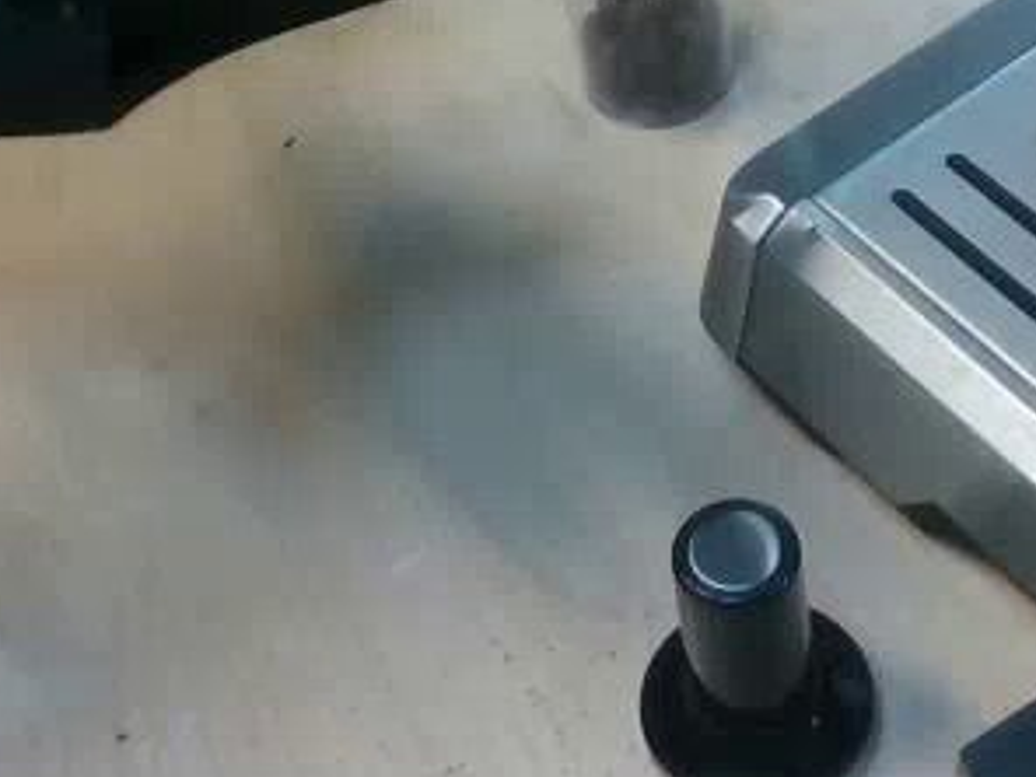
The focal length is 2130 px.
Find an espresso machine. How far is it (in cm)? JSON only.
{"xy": [841, 218], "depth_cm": 46.6}
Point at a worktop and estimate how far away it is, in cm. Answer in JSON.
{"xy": [141, 638], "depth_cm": 49.7}
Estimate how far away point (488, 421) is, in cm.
51.8
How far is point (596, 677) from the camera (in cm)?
47.3
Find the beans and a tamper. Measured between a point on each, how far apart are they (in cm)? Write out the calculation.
Beans: pixel (656, 43), depth: about 54.3 cm
Tamper: pixel (754, 673), depth: about 42.5 cm
Gap across the image: about 15.0 cm
Depth gap = 54.3 - 42.5 = 11.8 cm
Total distance = sqrt(gap across the image^2 + depth gap^2) = sqrt(15.0^2 + 11.8^2) = 19.1 cm
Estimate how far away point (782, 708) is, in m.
0.440
